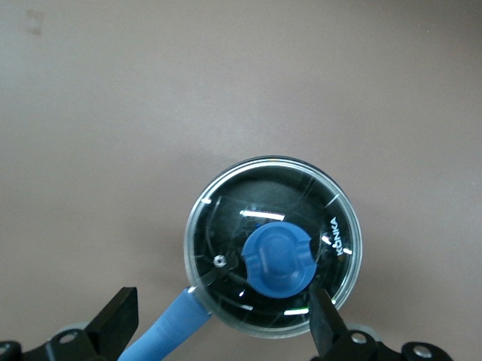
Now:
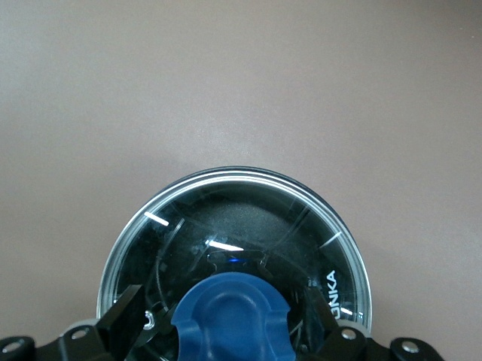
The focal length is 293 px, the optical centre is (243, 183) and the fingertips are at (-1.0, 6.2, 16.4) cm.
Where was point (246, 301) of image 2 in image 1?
[283, 238]
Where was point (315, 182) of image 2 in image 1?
[316, 158]
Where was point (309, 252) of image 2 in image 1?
[317, 208]
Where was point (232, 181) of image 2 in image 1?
[259, 167]
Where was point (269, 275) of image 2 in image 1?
[294, 222]
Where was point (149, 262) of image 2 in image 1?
[213, 226]
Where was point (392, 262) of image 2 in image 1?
[378, 212]
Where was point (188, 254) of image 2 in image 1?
[239, 217]
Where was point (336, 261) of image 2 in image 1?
[335, 211]
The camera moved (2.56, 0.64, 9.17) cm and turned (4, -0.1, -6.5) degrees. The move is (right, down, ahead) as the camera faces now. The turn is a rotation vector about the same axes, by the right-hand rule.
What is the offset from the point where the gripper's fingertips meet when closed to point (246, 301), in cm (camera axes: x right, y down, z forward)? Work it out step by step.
Match in image 1: (283, 238)
Lens distortion: small
Without the rotation = (283, 238) rotated by (-4, 0.1, 6.5) degrees = (276, 264)
Parallax in y = 264 - 301 = -37 px
Pixels from centre = 264 - 183 = 81 px
Depth = (focal length · move down - pixels from centre · move ahead) / parallax = (293 · 0.64 - 81 · 9.17) / (-37) = (187.52 - 742.77) / (-37) = -555.25 / (-37) = 15.0 cm
Right of the camera = (x - centre x) · depth / focal length = (246 - 243) · 15.0 / 293 = 0.2 cm
Down from the camera = (y - centre y) · depth / focal length = (301 - 183) · 15.0 / 293 = 6.0 cm
From the fingertips = (right, down, depth) - fingertips = (0.2, 6.0, 15.0) - (-1.0, 6.2, 16.4) = (1.2, -0.2, -1.4) cm
Would closing now pinch that exact spot? yes
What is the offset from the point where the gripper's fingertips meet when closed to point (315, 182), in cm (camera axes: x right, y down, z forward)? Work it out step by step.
Match in image 1: (316, 158)
Lens distortion: small
Without the rotation = (316, 158) rotated by (-4, 0.1, 6.5) degrees = (318, 187)
Parallax in y = 187 - 182 = 5 px, too small to triangulate
Depth ≈ 27.4 cm
Right of the camera = (x - centre x) · depth / focal length = (315 - 243) · 27.4 / 293 = 6.7 cm
Down from the camera = (y - centre y) · depth / focal length = (182 - 183) · 27.4 / 293 = -0.1 cm
From the fingertips = (right, down, depth) - fingertips = (6.7, -0.1, 27.4) - (-1.0, 6.2, 16.4) = (7.7, -6.3, 11.0) cm
Would closing now pinch that exact spot? no
